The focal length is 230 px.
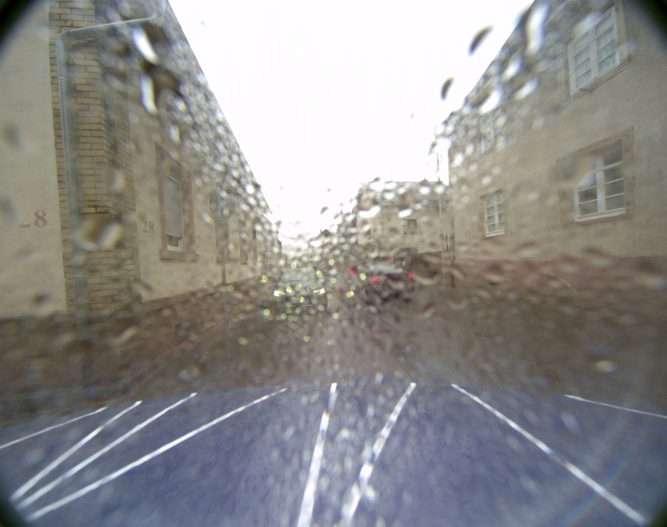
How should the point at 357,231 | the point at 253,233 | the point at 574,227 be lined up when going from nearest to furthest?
the point at 574,227, the point at 253,233, the point at 357,231

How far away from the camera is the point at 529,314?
599cm

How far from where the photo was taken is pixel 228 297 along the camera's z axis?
25.1ft

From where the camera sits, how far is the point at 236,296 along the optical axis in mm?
8547

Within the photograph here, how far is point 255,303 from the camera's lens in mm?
10638

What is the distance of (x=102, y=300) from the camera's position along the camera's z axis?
9.38 ft

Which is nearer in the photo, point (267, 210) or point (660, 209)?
point (660, 209)

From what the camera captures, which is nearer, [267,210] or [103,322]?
[103,322]

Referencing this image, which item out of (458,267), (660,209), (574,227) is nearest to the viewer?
(660,209)

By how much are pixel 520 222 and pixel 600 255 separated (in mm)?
2139

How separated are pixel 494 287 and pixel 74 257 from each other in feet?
34.0

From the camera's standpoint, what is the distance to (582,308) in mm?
5394

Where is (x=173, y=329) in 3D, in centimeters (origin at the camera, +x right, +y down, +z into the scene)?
(-302, 118, 436)

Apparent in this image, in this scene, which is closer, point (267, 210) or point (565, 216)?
point (565, 216)

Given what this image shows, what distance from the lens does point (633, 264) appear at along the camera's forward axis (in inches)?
177

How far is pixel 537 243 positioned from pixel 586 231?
116 centimetres

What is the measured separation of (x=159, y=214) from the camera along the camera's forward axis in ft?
14.1

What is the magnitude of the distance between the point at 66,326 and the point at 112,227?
1.26m

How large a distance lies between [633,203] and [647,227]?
0.51 m

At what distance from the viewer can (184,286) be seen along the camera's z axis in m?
4.92

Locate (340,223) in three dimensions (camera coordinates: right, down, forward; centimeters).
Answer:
(70, -513, 2838)

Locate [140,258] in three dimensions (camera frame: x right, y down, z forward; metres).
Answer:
(-3.03, -0.11, 3.65)

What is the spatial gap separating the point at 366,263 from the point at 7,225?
65.8 feet
